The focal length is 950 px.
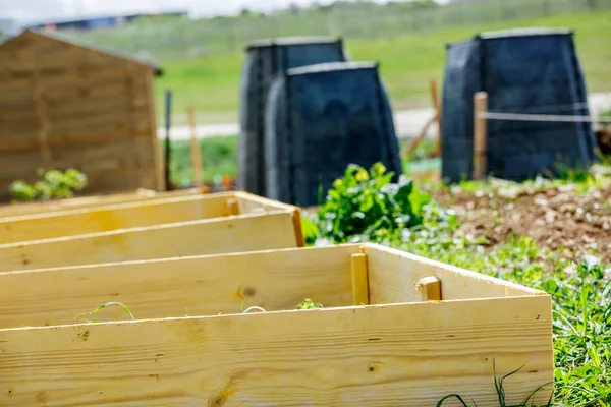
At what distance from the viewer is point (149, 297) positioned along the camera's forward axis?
12.7ft

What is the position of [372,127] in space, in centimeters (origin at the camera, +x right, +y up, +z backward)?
(70, 80, -993)

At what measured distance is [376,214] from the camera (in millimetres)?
6176

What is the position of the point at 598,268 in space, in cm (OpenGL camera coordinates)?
(135, -30, -438)

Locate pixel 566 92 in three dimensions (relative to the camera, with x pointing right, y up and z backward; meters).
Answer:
(3.21, 1.37, -11.62)

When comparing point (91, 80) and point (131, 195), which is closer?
point (131, 195)

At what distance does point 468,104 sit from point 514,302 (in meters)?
9.20

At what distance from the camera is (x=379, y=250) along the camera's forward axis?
12.6 feet

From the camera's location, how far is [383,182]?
251 inches

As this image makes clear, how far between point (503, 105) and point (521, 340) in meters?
9.09

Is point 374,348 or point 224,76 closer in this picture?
point 374,348

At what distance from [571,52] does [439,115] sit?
14.9 ft

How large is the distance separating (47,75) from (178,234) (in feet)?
47.8

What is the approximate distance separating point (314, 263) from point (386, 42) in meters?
60.0

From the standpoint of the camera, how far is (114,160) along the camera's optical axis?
18328mm

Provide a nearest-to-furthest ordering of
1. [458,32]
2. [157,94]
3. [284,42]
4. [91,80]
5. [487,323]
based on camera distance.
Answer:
[487,323] < [284,42] < [91,80] < [157,94] < [458,32]

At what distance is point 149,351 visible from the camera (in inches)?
120

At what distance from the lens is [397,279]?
147 inches

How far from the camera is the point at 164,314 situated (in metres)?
3.85

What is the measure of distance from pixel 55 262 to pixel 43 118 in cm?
1444

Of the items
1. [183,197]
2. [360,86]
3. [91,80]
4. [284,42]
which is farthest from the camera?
[91,80]

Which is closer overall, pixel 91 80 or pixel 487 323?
pixel 487 323

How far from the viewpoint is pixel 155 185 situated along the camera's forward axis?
60.2ft
